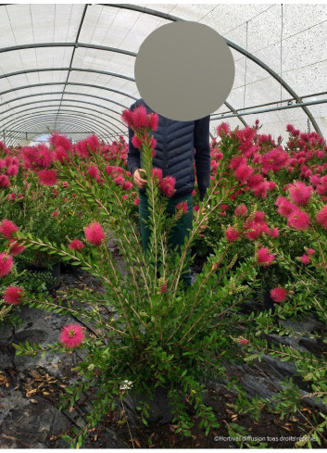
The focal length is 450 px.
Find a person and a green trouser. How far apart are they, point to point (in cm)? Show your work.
Person: at (175, 165), depth ~ 276.0 cm
Green trouser: at (176, 229), depth ~ 295.4 cm
Difference across the image ~ 39.7 cm
Depth difference = 295.4 - 276.0 = 19.4 cm
Straight-line distance = sqrt(difference across the image**2 + depth difference**2) = sqrt(39.7**2 + 19.4**2) = 44.2 cm
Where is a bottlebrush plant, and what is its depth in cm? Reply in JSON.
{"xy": [148, 295], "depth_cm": 220.1}
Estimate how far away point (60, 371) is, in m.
2.756
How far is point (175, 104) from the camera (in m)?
1.559
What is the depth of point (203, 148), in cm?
295.4
